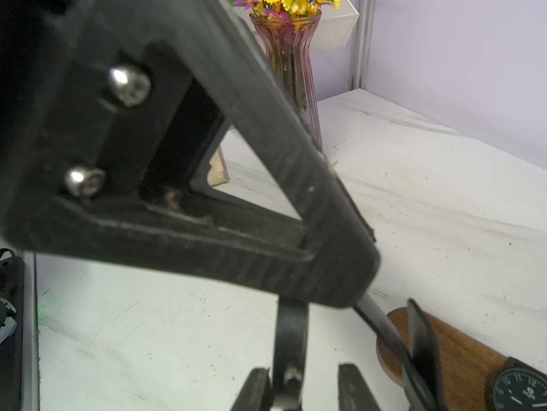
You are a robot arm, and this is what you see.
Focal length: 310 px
If this photo were flipped horizontally, would the black watch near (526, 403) appear on the right or left side of the gripper? Answer in JSON.
Answer:
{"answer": "left"}
Are both of these false from the camera's view: 'the black watch is right of the gripper' and 'the gripper is left of the black watch'? Answer in JSON.
Answer:
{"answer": "no"}
